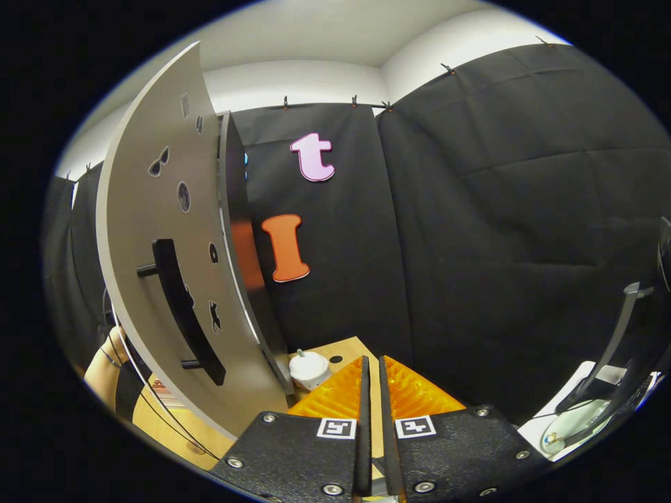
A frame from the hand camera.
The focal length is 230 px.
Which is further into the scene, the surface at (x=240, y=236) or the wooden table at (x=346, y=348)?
The wooden table at (x=346, y=348).

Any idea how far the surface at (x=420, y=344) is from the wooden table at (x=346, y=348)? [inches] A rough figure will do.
8 in.

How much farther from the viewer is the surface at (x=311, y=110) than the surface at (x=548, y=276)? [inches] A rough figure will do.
9 in.

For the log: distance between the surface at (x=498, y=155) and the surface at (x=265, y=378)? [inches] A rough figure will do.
17 in.

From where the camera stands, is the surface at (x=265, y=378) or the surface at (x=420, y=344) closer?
The surface at (x=265, y=378).

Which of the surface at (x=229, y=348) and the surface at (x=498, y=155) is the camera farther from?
The surface at (x=498, y=155).

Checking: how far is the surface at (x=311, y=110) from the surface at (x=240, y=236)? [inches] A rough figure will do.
17 in.

